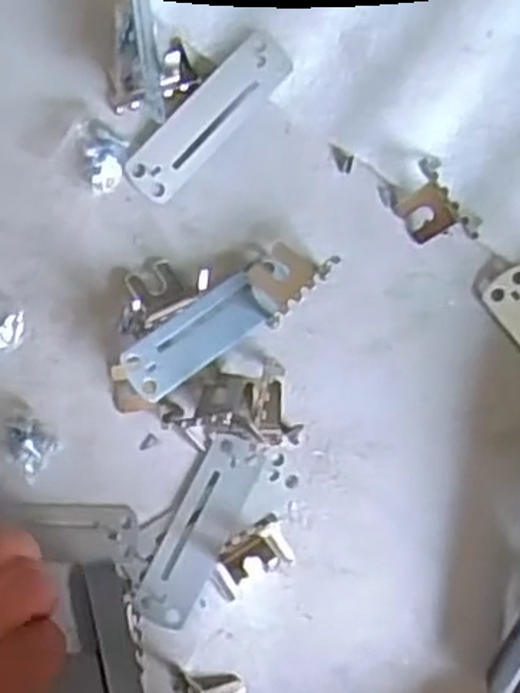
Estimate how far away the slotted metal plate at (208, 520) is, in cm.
44.3
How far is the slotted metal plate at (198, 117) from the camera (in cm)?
44.5
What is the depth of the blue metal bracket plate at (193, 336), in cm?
43.2
